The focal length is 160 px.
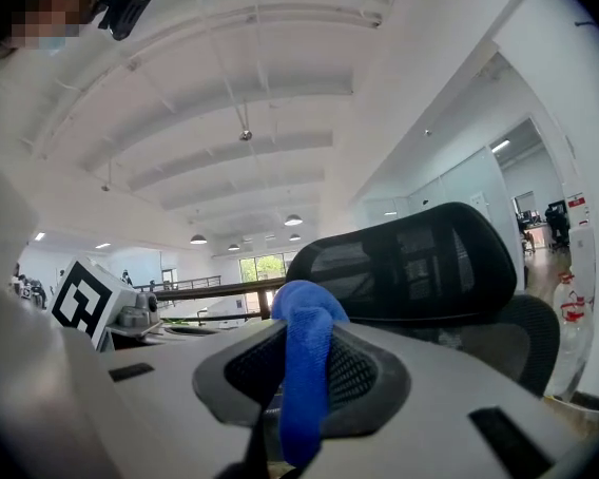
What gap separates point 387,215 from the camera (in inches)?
145.47

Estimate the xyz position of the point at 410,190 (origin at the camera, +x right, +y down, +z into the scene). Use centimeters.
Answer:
(288.7, -129.1, 355.3)

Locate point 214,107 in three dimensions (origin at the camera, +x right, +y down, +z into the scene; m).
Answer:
(-1.323, -2.045, 1.899)

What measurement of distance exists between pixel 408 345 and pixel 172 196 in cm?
576.1

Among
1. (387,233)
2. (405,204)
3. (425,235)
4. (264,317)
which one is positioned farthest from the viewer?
(405,204)

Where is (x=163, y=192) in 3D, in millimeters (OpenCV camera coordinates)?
(-3954, -1375, 3787)

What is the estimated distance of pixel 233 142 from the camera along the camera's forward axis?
297.9cm

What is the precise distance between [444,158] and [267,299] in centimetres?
381.3

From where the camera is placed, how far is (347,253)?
0.956ft

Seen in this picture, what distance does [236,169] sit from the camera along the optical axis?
374.8 cm

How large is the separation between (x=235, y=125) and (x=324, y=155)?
224.5 centimetres

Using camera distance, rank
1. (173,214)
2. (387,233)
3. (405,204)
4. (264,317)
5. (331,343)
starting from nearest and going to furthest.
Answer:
(331,343), (387,233), (264,317), (405,204), (173,214)

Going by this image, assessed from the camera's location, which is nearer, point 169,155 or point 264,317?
point 264,317

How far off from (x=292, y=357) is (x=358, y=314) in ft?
0.674

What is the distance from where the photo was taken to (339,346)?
0.253 ft

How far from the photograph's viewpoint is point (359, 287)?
259 millimetres

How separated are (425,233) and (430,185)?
4067 mm

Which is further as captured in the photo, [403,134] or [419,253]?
[403,134]

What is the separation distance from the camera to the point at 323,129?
3.001 meters

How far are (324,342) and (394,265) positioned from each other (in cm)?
19.9

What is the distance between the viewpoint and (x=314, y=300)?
102 millimetres

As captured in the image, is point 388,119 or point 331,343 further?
point 388,119

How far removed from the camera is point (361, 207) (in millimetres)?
3681
